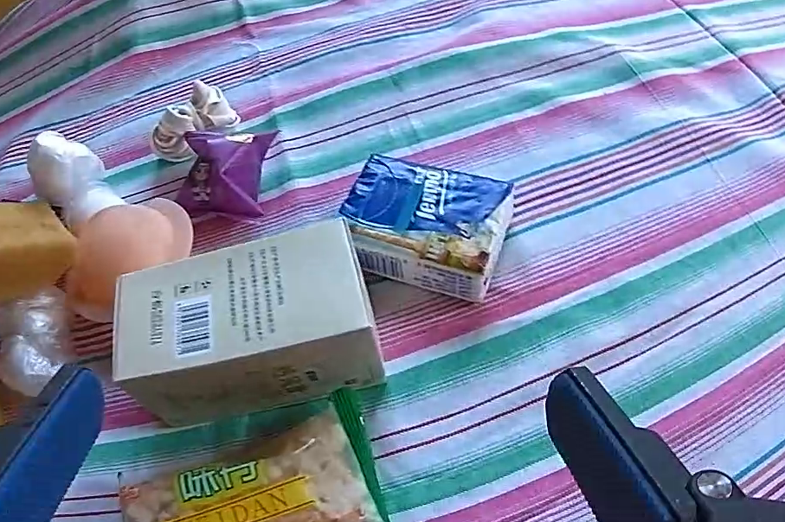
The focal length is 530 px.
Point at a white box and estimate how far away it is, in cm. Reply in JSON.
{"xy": [246, 321], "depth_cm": 18.7}
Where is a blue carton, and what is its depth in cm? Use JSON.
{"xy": [427, 225], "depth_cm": 22.8}
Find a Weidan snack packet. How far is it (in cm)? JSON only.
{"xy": [250, 506], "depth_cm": 16.6}
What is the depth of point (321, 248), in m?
0.201
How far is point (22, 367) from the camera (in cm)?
22.1
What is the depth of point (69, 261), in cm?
25.0
